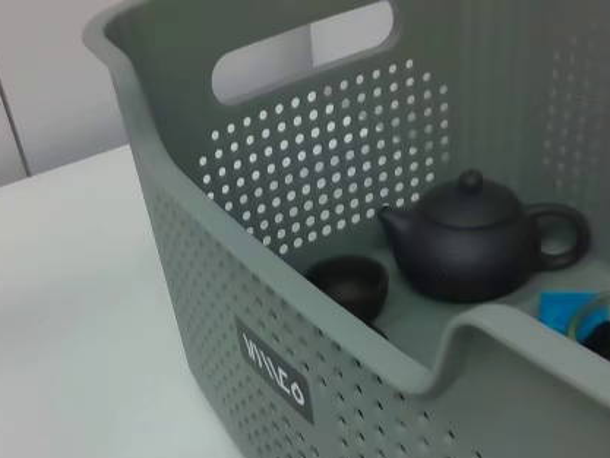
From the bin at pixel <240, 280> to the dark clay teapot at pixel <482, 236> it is 0.212 m.
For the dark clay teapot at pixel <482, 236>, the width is 0.091 m.
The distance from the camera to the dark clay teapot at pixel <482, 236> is 0.486 m.
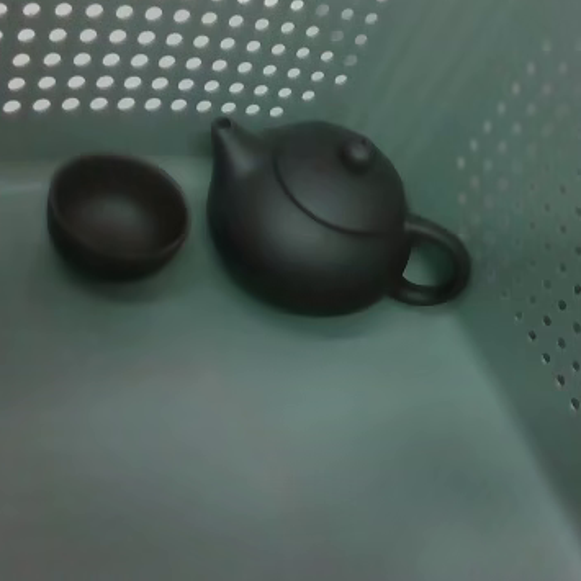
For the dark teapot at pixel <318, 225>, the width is 0.086 m.
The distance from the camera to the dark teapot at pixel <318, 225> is 0.348 m.
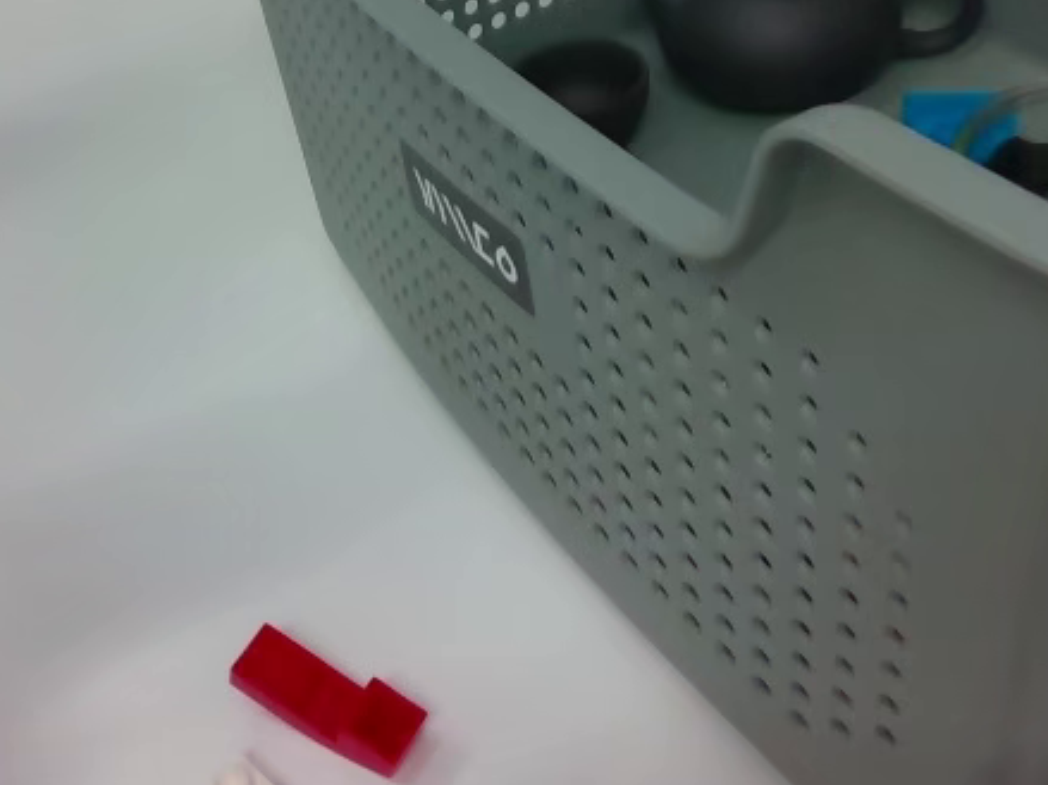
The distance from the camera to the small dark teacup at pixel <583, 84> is 0.510 m.
